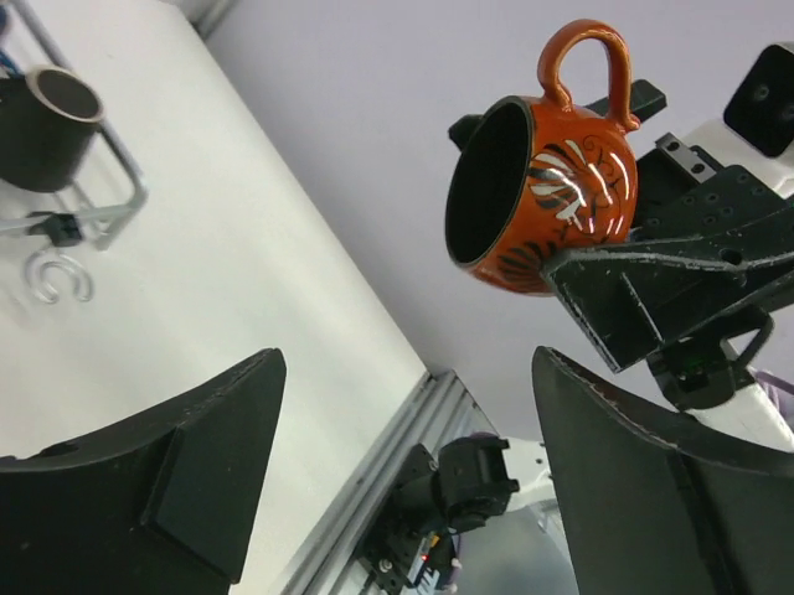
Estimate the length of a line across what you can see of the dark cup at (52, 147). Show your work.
Real size: about 9.3 cm
Edges: (52, 67), (52, 192)
Size in pixels = 192 - 67 = 125 px
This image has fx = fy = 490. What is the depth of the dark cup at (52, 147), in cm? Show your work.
Depth = focal length * real size / size in pixels = 490 * 9.3 / 125 = 36.5 cm
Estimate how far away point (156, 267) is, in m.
0.487
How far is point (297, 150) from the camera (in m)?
0.831
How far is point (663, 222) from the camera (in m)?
0.230
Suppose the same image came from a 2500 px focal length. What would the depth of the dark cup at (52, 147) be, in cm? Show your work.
Depth = focal length * real size / size in pixels = 2500 * 9.3 / 125 = 186.0 cm
